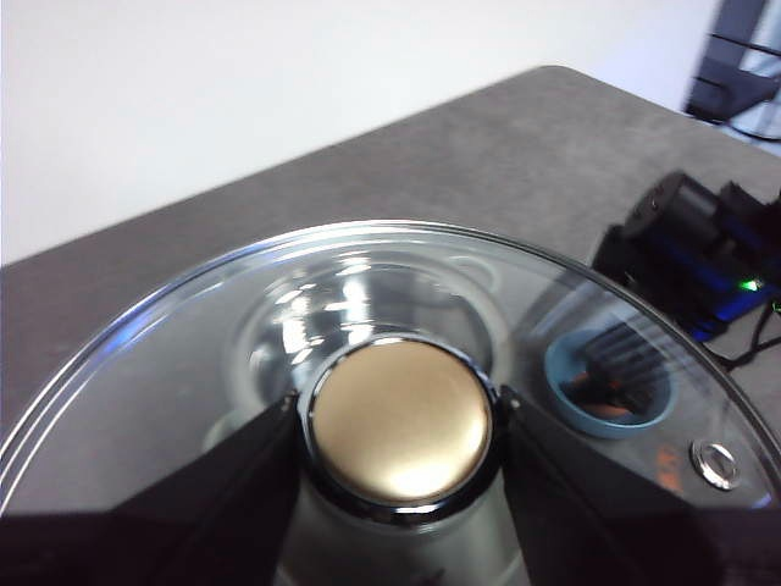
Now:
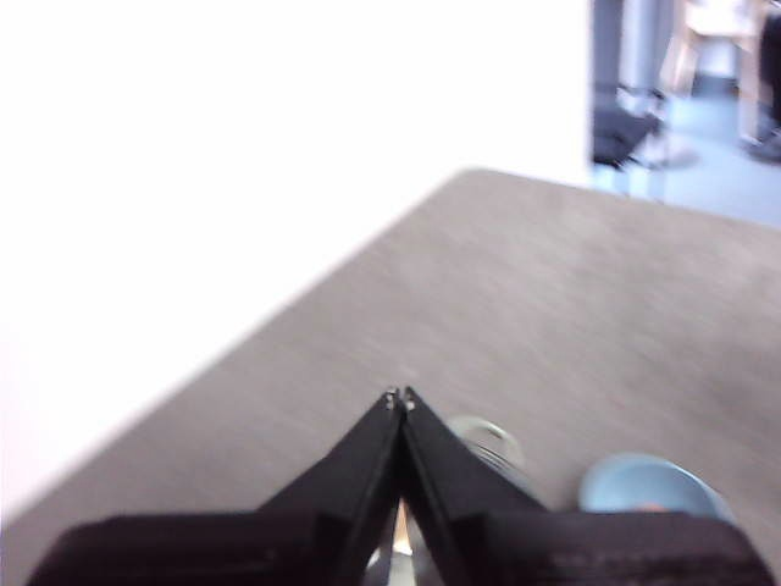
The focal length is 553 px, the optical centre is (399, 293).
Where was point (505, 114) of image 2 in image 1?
[610, 19]
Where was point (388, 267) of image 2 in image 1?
[439, 134]
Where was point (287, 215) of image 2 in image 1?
[353, 48]
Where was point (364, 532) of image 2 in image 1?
on the gripper
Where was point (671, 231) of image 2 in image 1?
[738, 166]
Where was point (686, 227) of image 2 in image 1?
[755, 167]
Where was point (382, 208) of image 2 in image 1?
[451, 76]
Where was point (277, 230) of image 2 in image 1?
[340, 61]
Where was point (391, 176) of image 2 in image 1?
[469, 44]
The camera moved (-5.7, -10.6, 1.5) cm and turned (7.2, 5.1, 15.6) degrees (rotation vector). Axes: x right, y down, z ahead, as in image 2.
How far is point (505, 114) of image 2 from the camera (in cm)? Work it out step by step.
Match in image 1: (610, 19)
Lens distortion: small
Without the rotation = (610, 19) rotated by (-7.2, -5.1, -15.6) degrees = (481, 70)
Disparity in y = 70 − 114 = -44 px
Pixels from centre = 70 − 293 = -223 px
Depth = (focal length × move down − pixels from centre × move ahead) ÷ disparity = (553 × (-10.6) − (-223) × 1.5) ÷ (-44) = (-5861.8 − (-334.5)) ÷ (-44) = -5527.3 ÷ (-44) = 125.6 cm
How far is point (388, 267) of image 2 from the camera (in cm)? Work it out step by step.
Match in image 1: (439, 134)
Lens distortion: small
Without the rotation = (439, 134) rotated by (-7.2, -5.1, -15.6) degrees = (356, 208)
Disparity in y = 208 − 267 = -59 px
Pixels from centre = 208 − 293 = -85 px
Depth = (focal length × move down − pixels from centre × move ahead) ÷ disparity = (553 × (-10.6) − (-85) × 1.5) ÷ (-59) = (-5861.8 − (-127.5)) ÷ (-59) = -5734.3 ÷ (-59) = 97.2 cm
